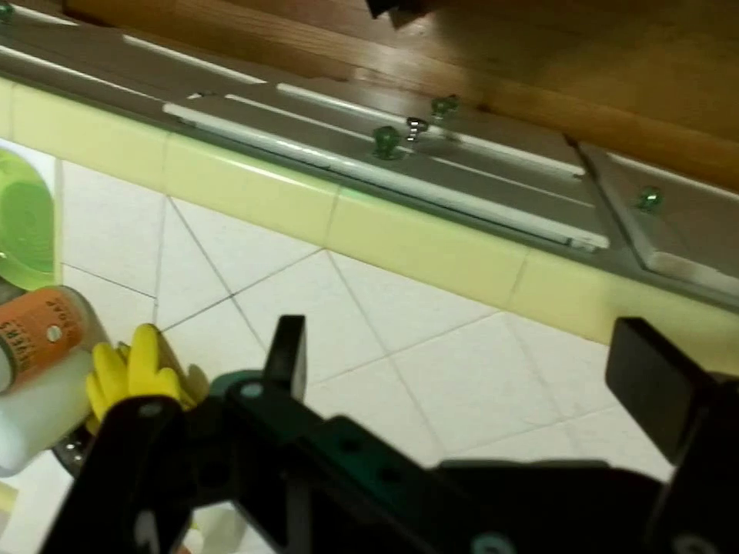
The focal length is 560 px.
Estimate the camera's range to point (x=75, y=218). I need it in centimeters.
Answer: 52.7 centimeters.
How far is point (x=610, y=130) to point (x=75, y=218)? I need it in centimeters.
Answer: 106.7 centimeters.
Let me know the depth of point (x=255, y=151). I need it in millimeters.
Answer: 483 millimeters.
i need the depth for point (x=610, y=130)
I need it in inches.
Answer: 47.5 inches.
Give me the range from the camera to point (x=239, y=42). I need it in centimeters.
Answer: 134.0 centimeters.
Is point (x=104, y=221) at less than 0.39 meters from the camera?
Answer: No.
